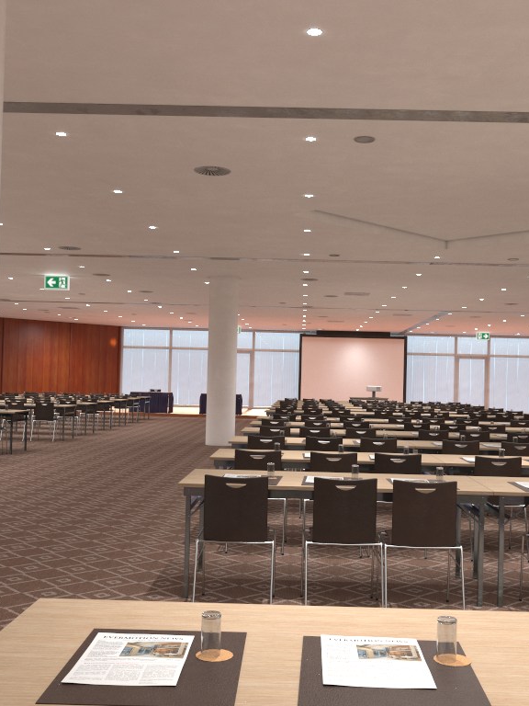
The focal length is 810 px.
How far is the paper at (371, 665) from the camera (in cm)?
223.2
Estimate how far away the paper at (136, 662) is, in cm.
220.5
